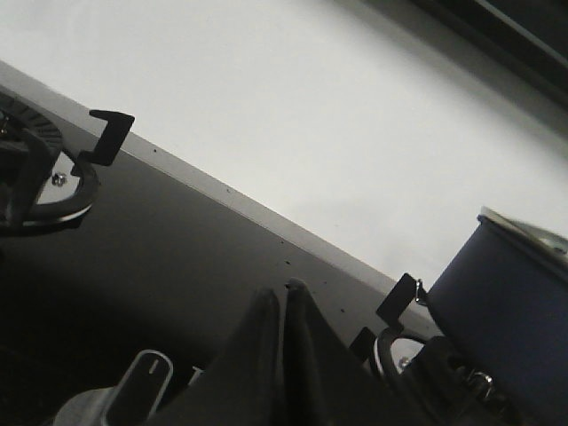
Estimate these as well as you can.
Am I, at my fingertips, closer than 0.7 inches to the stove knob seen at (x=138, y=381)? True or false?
False.

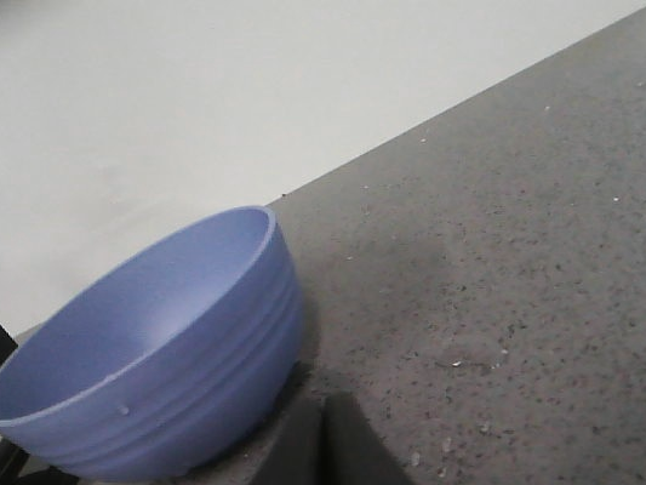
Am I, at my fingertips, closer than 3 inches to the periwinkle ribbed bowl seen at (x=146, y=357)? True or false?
False.

